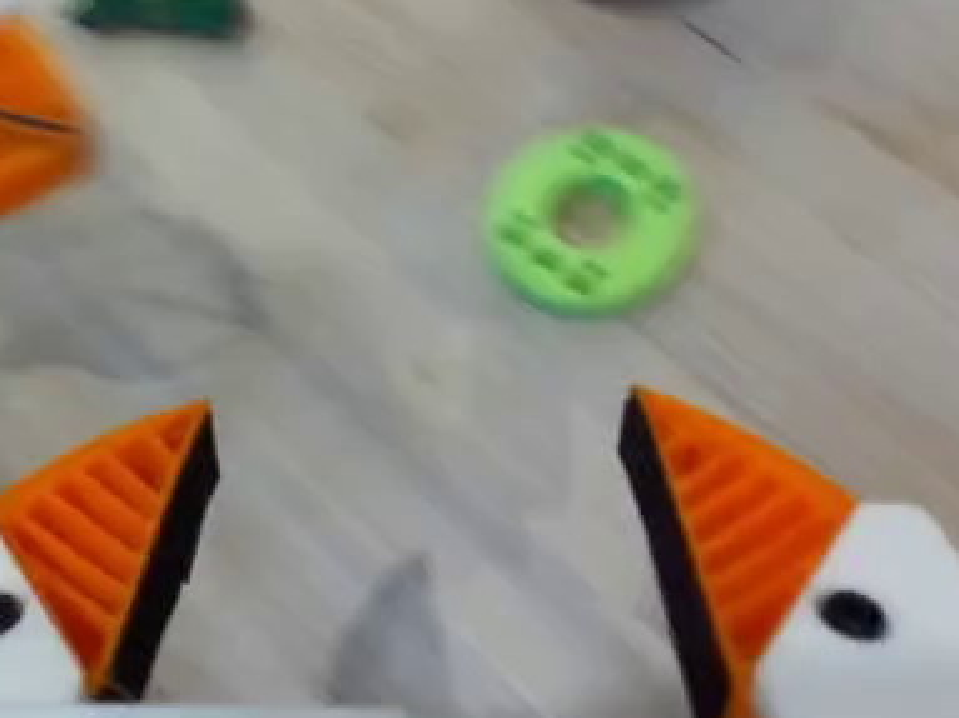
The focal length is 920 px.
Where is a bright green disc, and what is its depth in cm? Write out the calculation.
Position in the image: (577, 276)
Edges: (487, 221), (692, 221)
Size in pixels = 692 − 487 = 205 px
Real size ≈ 8.9 cm
Distance from the camera = focal length × real size / size in pixels = 920 × 8.9 / 205 = 39.9 cm
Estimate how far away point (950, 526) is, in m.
0.36
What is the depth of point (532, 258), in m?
0.40
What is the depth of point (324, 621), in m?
0.40
